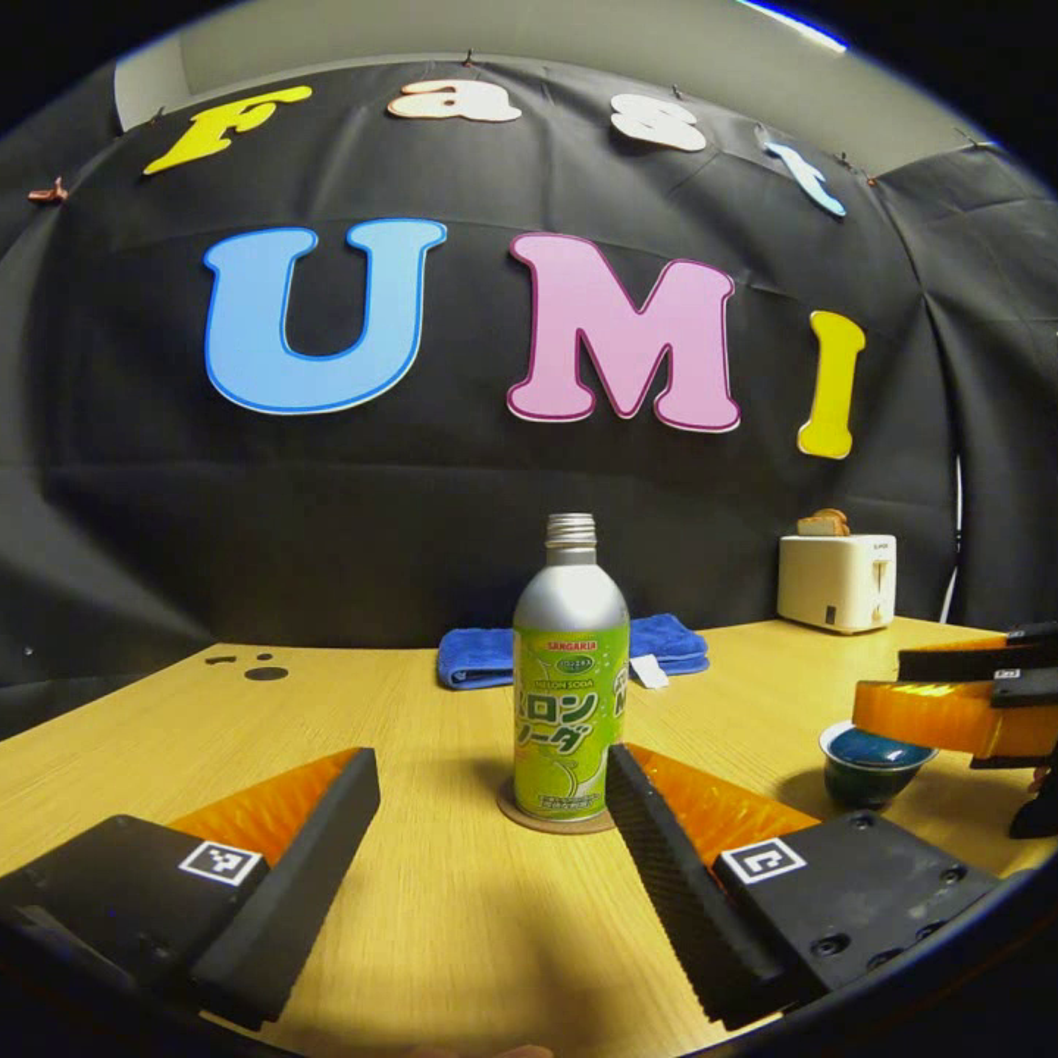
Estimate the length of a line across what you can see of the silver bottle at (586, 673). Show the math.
Physical span ≈ 5.9 cm
Endpoints: (515, 670), (627, 675)
Span in pixels = √((627 - 515)² + (675 - 670)²) = 112 px
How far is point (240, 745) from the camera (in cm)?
32.3
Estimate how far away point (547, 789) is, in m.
0.23
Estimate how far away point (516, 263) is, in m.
0.53
